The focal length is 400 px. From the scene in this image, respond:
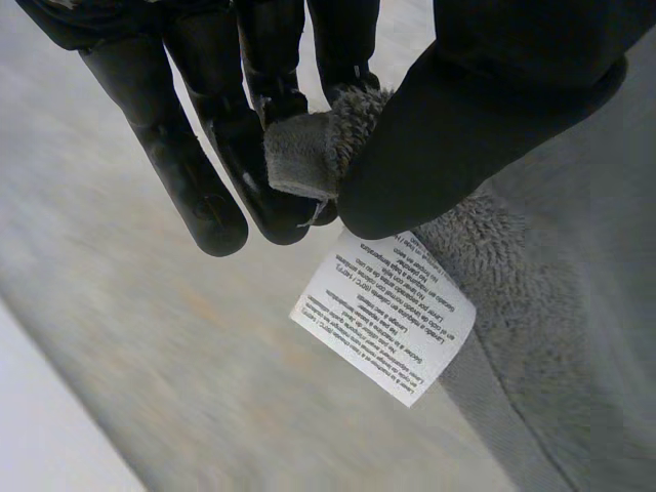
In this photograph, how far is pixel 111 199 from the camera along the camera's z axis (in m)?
0.669

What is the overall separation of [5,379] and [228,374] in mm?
334

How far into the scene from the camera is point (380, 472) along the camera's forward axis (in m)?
0.517

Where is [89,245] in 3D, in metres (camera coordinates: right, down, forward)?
(-0.390, -0.006, 0.651)

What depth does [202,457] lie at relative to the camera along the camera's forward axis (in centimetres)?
54.7

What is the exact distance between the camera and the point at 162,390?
0.578m

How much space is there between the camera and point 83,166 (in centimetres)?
68.9

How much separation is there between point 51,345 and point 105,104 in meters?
0.425

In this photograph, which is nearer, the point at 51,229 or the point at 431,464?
the point at 431,464

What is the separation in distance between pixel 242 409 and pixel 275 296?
16.3 cm

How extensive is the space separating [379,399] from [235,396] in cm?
20.2

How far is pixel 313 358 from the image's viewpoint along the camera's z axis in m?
0.568

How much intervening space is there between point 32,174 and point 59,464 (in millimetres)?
474

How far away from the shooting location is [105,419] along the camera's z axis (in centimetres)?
57.5

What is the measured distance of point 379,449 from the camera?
0.524m

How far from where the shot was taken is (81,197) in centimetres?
67.4

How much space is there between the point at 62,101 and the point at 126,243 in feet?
1.040

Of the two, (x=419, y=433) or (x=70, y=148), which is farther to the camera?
(x=70, y=148)

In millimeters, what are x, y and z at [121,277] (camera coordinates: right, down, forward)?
(-327, 44, 631)

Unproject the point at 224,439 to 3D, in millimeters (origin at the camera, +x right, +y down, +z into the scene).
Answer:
(-143, 262, 551)
